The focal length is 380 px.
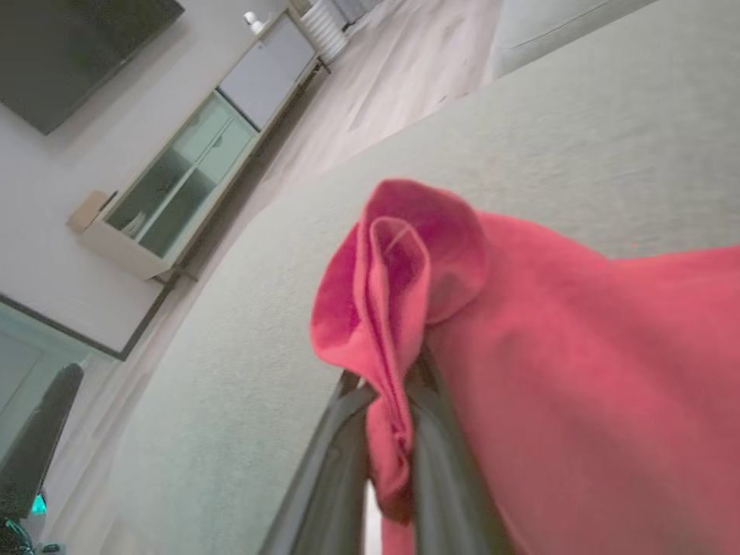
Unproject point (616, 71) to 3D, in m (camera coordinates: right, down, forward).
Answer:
(0.159, -0.133, 0.244)

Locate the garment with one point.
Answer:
[391, 308]

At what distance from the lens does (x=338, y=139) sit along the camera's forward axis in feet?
6.231

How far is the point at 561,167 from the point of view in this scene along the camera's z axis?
21.9cm

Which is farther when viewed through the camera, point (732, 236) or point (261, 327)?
point (261, 327)

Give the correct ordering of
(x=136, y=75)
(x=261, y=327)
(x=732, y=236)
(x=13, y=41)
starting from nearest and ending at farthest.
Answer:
1. (x=732, y=236)
2. (x=261, y=327)
3. (x=13, y=41)
4. (x=136, y=75)

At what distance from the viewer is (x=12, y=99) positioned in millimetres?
1758

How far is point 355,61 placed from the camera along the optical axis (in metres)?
2.690

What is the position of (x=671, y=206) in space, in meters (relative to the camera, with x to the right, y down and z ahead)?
(0.133, -0.031, 0.162)

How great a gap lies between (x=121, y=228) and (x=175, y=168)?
0.420m

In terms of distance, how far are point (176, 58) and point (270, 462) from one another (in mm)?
2771

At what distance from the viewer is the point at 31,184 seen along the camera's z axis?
182.7 cm

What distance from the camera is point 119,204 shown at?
76.97 inches

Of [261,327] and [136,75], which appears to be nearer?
[261,327]

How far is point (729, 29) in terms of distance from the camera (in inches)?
7.99

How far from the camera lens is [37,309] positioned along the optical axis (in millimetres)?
1762

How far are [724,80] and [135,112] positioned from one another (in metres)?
2.602

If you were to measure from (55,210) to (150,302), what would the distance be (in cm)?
61.7
